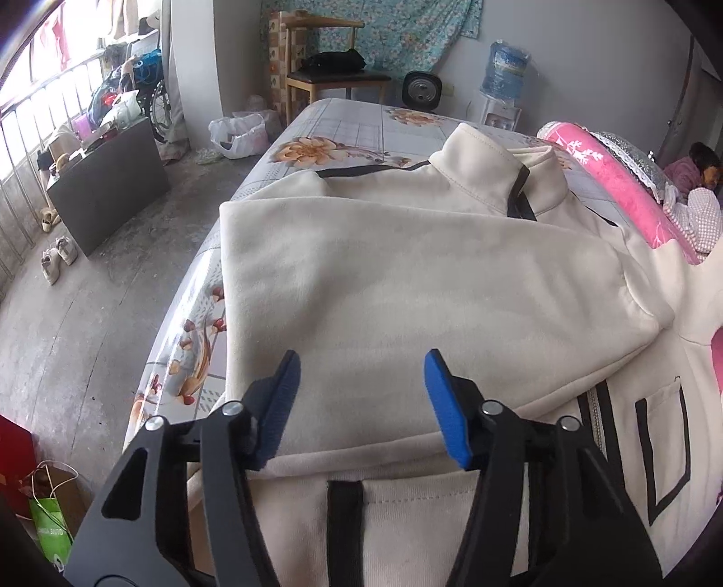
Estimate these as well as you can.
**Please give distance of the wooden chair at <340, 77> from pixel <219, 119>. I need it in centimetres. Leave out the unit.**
65.0

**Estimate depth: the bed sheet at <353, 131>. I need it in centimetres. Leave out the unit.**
34.7

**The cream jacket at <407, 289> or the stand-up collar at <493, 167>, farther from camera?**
stand-up collar

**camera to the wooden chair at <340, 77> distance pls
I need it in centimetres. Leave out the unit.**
92.3

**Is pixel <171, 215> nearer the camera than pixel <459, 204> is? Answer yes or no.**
No

